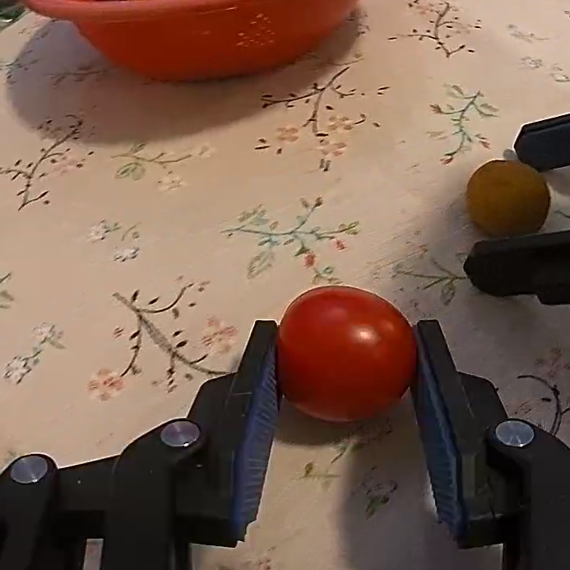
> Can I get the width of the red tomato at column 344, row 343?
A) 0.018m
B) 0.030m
B
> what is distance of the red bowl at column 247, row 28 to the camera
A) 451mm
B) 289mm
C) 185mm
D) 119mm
C
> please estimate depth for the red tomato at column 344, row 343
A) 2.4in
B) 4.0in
B
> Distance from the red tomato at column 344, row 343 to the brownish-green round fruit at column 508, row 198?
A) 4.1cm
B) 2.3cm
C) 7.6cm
C
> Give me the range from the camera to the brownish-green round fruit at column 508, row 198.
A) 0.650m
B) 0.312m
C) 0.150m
C
